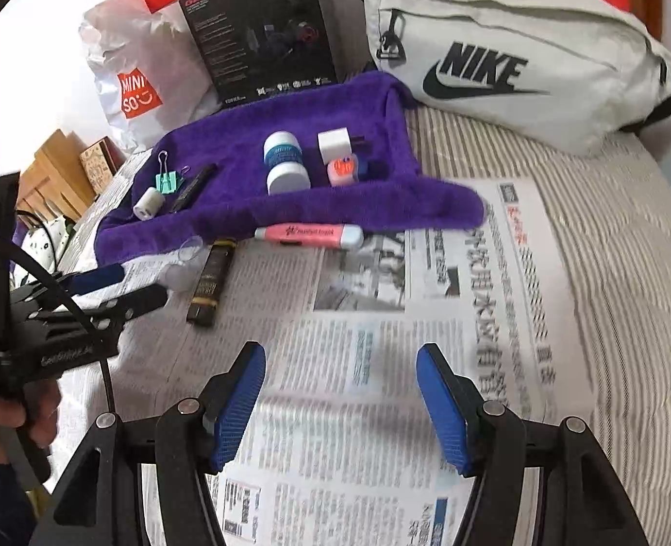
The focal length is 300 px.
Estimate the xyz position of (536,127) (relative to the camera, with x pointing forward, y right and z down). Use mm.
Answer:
(235, 211, -154)

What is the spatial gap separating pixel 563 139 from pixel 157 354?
17.09 inches

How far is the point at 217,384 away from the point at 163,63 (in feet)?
1.577

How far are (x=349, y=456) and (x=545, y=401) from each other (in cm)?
11.4

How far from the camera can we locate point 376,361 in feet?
0.551

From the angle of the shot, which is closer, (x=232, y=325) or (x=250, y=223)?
(x=232, y=325)

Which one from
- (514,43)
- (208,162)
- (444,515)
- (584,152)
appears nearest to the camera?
(444,515)

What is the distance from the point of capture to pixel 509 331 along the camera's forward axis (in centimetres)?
15.7

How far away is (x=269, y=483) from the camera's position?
0.136 metres

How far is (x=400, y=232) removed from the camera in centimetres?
21.7

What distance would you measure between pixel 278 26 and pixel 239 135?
0.584 feet

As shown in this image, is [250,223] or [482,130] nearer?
[250,223]

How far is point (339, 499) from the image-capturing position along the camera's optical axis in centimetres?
12.6

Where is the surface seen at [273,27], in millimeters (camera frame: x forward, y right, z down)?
(316, -92, -352)

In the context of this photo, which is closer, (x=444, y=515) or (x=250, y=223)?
(x=444, y=515)

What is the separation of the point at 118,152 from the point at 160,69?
1.689ft

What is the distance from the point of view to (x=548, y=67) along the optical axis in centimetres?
17.7

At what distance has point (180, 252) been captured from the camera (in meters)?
0.263

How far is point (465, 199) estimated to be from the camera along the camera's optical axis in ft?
0.635

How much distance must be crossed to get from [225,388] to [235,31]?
47.6cm

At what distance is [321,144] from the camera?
25.7 centimetres

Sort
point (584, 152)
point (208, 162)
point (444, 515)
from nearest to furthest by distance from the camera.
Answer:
point (444, 515)
point (584, 152)
point (208, 162)

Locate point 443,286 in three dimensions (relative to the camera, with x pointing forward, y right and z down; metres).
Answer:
(0.186, 0.070, 0.009)
